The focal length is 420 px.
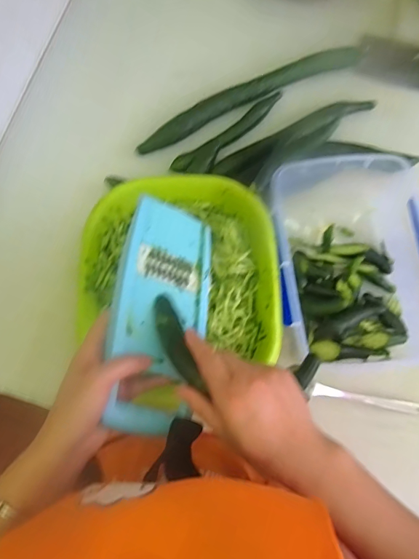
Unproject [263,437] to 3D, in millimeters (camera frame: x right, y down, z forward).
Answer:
(46, 135, 354)

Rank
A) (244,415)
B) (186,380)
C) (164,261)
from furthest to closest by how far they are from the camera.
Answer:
(164,261)
(186,380)
(244,415)

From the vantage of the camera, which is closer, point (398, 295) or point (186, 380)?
point (186, 380)

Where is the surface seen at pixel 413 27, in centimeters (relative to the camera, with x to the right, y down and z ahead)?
(37.1, -45.9, 75.6)

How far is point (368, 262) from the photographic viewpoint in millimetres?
672

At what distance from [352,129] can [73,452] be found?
66.8 centimetres

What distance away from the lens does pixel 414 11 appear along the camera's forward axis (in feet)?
2.49

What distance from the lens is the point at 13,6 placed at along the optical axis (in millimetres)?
659

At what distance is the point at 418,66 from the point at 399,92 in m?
0.06

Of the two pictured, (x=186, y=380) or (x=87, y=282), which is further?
(x=87, y=282)

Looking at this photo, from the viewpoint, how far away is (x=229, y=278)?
1.893 feet

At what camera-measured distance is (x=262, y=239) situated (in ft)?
1.94

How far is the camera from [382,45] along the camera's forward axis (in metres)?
0.77

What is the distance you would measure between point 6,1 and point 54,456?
2.196 ft

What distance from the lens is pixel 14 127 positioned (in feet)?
2.53

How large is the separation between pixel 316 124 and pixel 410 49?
10.70 inches

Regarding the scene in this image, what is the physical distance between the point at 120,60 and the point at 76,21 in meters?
0.10

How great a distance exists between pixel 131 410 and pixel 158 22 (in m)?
0.83

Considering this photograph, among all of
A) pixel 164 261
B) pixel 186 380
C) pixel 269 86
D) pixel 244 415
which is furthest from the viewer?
pixel 269 86

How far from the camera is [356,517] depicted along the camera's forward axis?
338 millimetres

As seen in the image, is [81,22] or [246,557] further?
[81,22]

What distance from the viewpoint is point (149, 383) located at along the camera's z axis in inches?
17.52

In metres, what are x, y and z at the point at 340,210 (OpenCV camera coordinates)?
(0.216, -0.114, 0.688)
